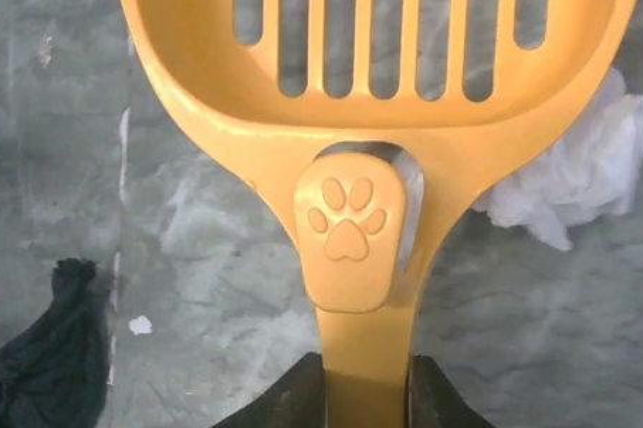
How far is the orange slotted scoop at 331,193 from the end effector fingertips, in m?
0.051 m
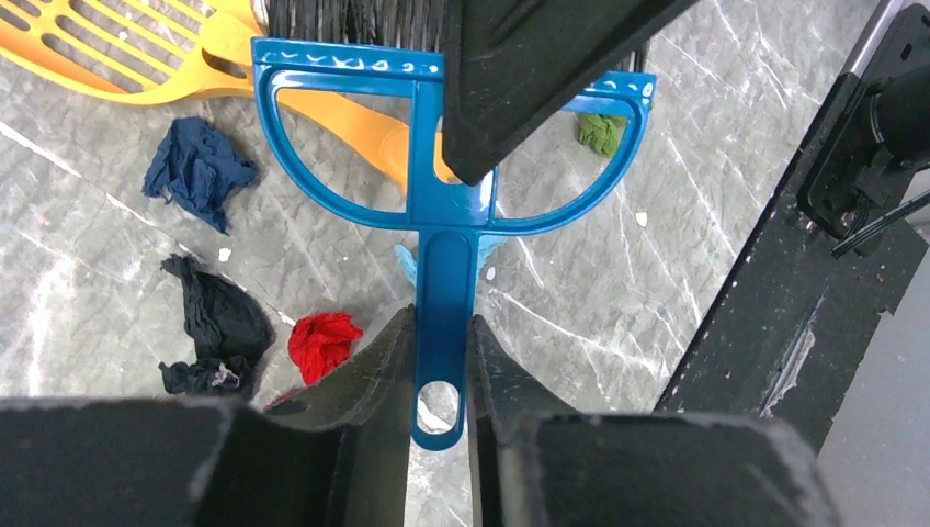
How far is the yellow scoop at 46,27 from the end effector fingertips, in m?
0.246 m
